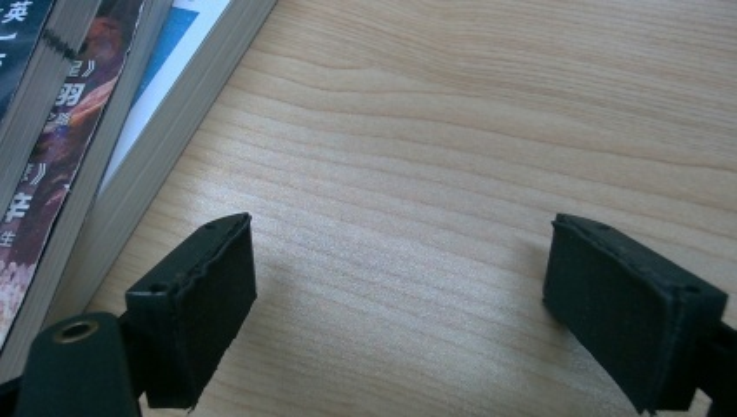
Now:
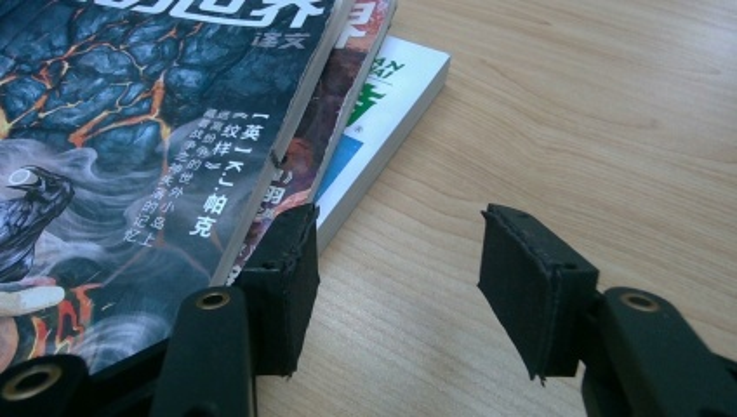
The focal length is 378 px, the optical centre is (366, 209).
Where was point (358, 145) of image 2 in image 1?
[192, 16]
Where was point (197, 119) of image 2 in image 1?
out of view
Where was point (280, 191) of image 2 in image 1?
[78, 89]
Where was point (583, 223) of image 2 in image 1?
[499, 70]
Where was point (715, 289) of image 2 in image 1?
[660, 118]
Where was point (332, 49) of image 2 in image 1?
out of view
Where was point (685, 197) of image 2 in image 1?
[623, 16]
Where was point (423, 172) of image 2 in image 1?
[296, 45]
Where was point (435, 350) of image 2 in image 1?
[322, 253]
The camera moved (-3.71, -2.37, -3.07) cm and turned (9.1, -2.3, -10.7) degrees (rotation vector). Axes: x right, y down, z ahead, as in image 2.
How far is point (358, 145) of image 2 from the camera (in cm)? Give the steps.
Match in image 1: (192, 16)
Lens distortion: small
With the camera's turn undone = (192, 16) rotated by (-9.1, 2.3, 10.7) degrees = (251, 64)
Parallax in x = 251 - 358 = -107 px
Pixels from centre = 251 - 366 = -115 px
Depth = (focal length * move right - pixels from centre * move ahead) / parallax = (378 * (-3.71) - (-115) * (-3.07)) / (-107) = (-1402.38 - 353.05) / (-107) = -1755.43 / (-107) = 16.4 cm
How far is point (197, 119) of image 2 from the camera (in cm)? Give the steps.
Match in image 1: out of view, so can't triangulate
Estimated depth ~ 15.3 cm
